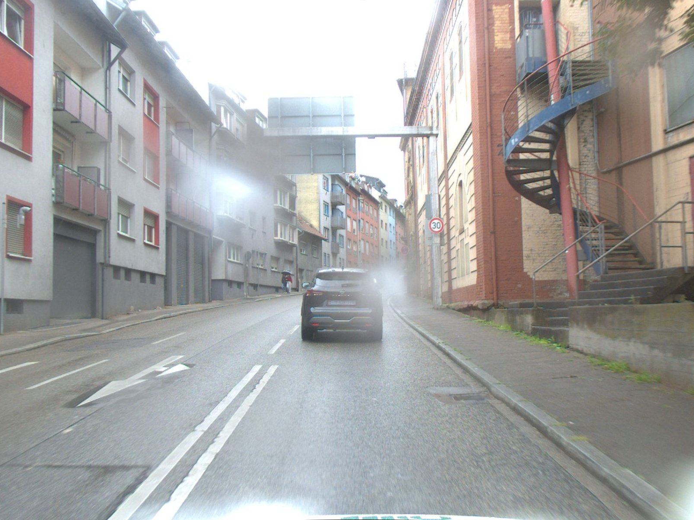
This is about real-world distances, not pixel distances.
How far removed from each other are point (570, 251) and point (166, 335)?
10997mm

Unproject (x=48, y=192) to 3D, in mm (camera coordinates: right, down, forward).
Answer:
(-8868, -1919, 20985)

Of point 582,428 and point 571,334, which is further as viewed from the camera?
point 571,334

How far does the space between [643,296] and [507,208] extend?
7.15 meters

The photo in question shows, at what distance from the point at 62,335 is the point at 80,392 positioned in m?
11.0

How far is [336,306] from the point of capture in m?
14.8

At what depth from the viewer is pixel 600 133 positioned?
19.7 meters

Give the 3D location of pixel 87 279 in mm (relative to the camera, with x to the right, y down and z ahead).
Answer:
(-9170, 647, 24990)

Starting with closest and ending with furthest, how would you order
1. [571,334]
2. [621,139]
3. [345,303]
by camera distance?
[571,334] < [345,303] < [621,139]

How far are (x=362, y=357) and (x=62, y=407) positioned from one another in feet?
20.4

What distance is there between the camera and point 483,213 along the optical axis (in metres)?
19.8

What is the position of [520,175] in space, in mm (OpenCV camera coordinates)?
(4441, -2048, 17791)

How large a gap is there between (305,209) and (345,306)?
61.7m

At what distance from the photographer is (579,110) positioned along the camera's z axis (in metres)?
16.1

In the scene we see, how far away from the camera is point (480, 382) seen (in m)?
9.98

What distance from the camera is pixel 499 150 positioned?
65.1ft

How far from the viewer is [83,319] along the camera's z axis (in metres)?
24.5

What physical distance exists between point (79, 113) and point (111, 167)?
3.94 metres

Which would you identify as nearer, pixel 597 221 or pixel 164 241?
pixel 597 221

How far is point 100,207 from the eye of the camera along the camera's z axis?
971 inches

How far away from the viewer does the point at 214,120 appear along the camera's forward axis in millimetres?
41497

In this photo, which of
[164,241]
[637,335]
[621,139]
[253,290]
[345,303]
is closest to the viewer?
[637,335]
